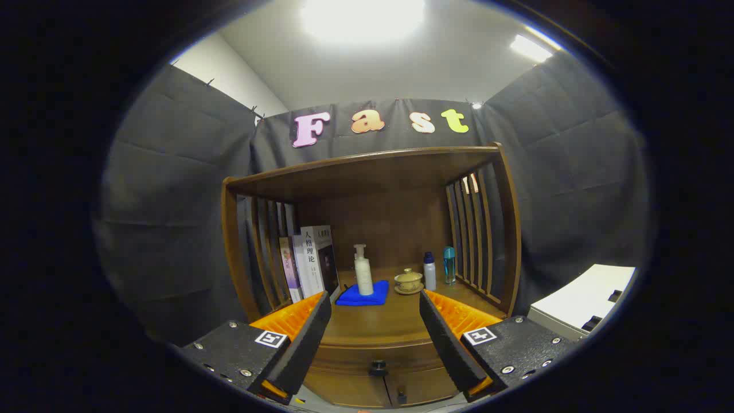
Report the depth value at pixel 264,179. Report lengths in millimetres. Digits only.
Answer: 301
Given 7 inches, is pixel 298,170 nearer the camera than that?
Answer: Nope
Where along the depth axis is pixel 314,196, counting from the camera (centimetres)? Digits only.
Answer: 54.1
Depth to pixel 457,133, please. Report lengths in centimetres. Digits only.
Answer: 111.9
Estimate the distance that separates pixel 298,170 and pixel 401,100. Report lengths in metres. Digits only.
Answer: 1.274
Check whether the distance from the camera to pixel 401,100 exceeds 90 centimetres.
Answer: Yep
